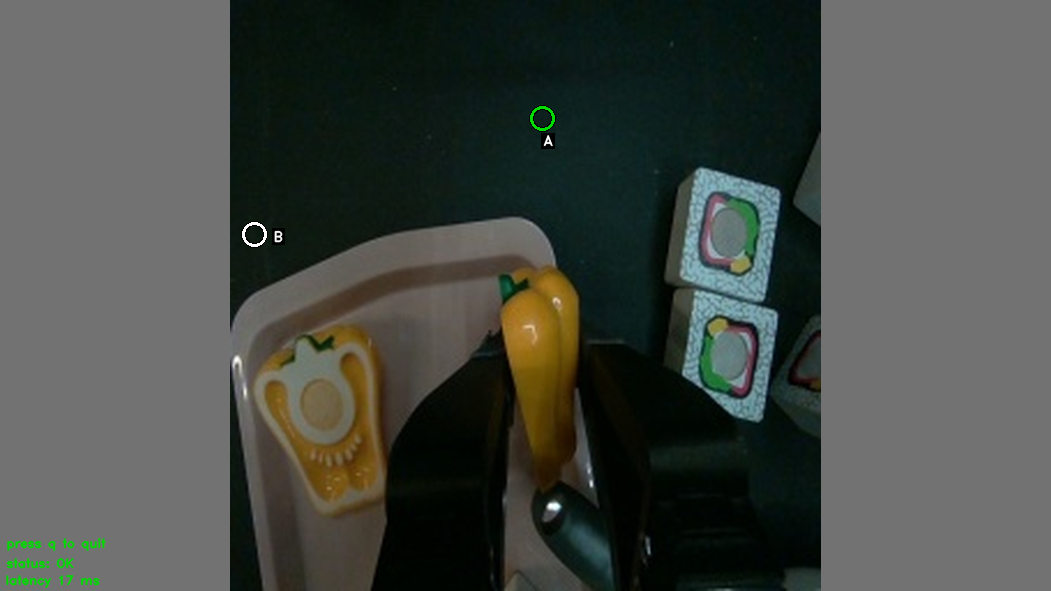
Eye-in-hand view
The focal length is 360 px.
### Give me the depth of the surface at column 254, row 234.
6.9 in

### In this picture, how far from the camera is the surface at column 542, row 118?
7.1 in

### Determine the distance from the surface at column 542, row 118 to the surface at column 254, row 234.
5.8 in

